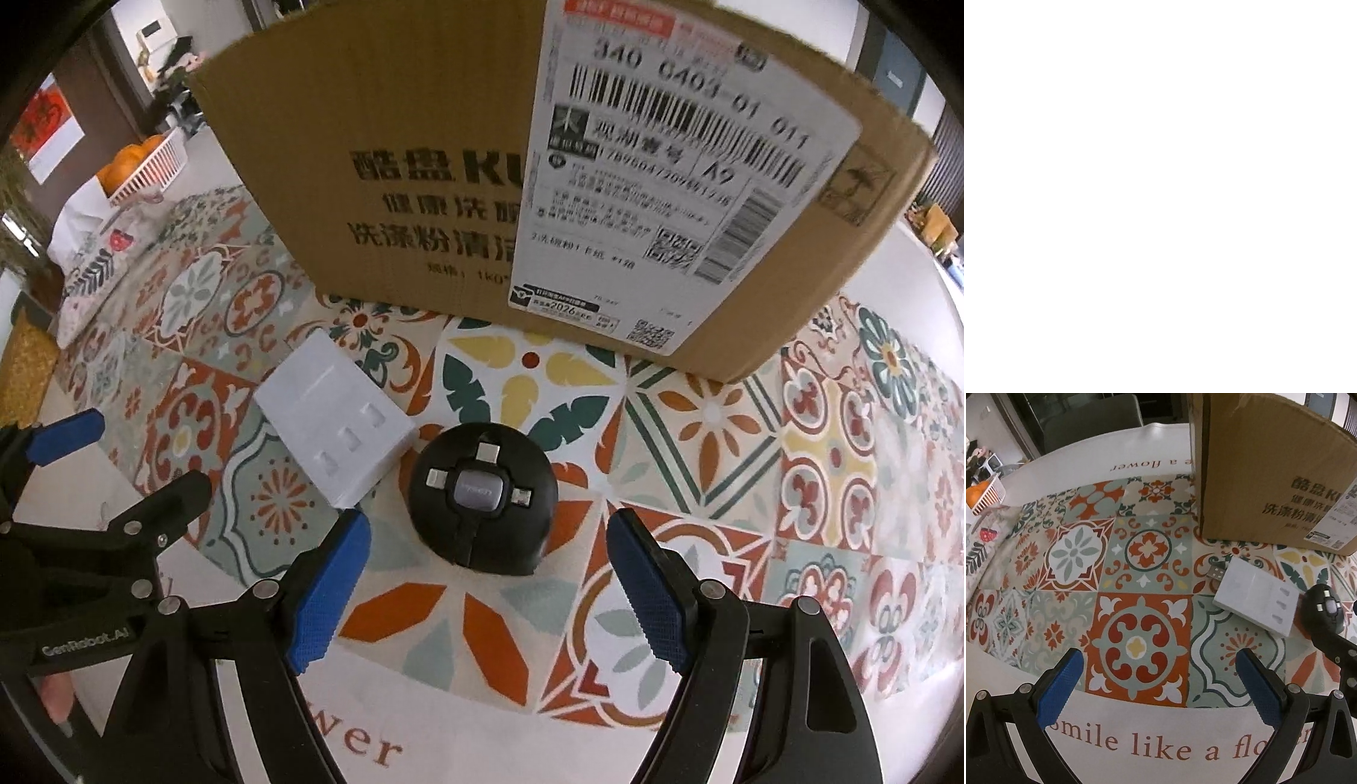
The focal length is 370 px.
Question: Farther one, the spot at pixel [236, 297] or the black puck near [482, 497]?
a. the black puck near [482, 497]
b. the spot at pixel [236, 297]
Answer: b

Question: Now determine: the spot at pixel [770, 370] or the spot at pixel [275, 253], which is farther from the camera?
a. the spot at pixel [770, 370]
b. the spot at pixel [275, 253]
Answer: b

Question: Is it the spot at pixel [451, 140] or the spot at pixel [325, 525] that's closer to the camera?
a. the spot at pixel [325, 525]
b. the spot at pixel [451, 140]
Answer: b

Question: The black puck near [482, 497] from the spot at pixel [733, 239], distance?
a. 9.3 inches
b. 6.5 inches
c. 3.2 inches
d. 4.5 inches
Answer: d

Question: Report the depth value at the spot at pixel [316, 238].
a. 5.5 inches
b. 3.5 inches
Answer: a

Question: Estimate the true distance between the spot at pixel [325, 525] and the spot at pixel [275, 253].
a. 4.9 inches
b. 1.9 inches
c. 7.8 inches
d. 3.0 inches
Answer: c

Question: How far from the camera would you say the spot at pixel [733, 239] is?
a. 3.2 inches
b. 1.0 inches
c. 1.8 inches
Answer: a

